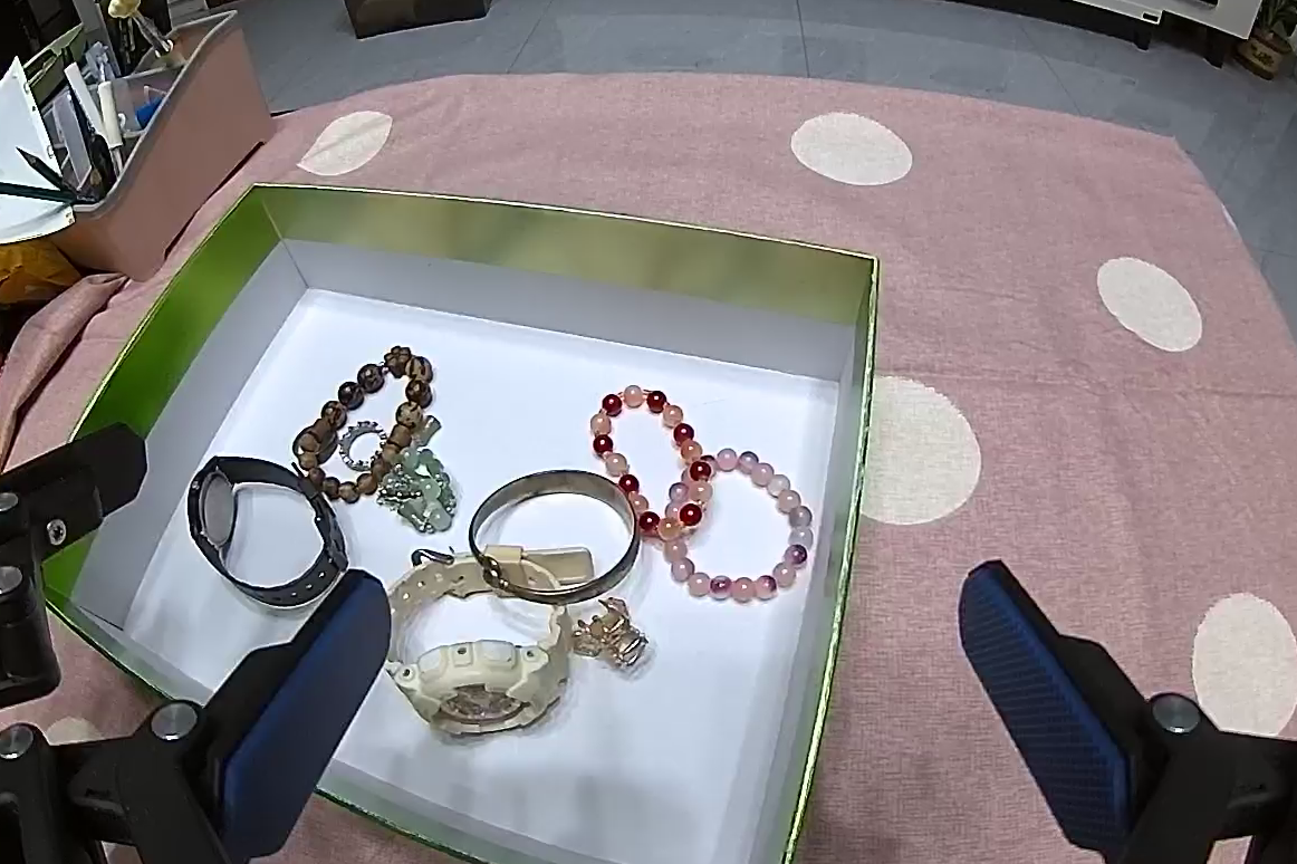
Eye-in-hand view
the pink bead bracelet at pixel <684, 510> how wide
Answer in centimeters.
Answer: 3.3 cm.
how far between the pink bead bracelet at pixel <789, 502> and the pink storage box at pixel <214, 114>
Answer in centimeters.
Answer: 43.5 cm.
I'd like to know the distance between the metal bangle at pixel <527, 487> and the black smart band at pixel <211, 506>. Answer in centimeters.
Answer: 13.3 cm.
